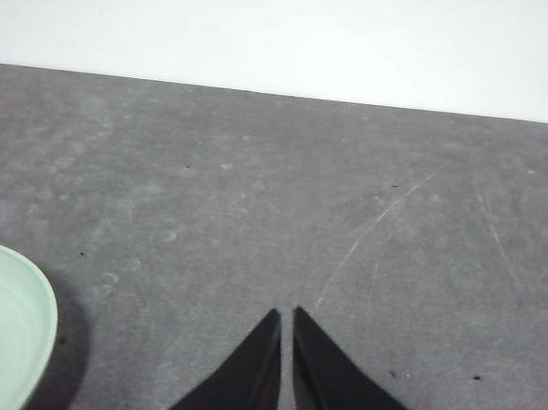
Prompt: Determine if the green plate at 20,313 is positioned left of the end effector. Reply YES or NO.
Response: YES.

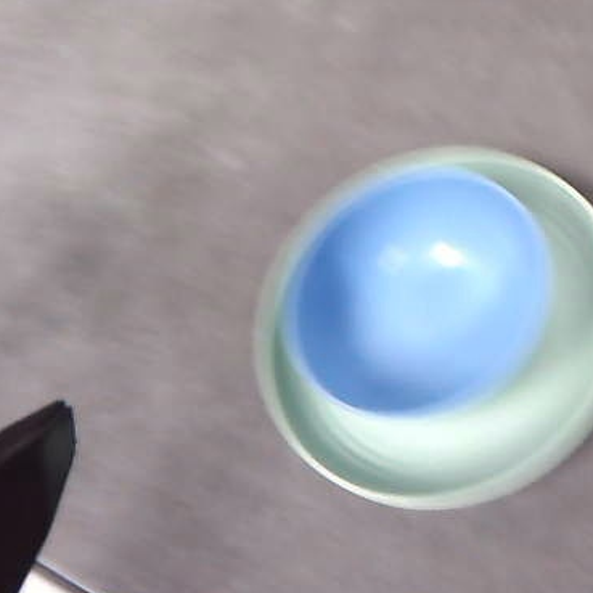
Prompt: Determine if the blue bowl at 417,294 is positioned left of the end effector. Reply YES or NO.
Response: NO.

